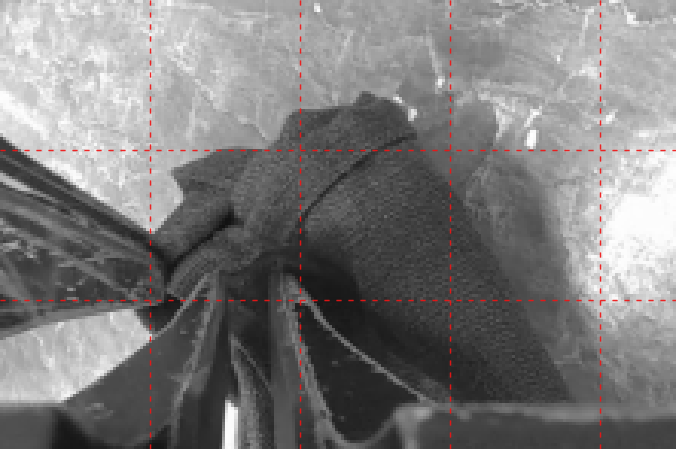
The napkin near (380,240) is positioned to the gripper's right.
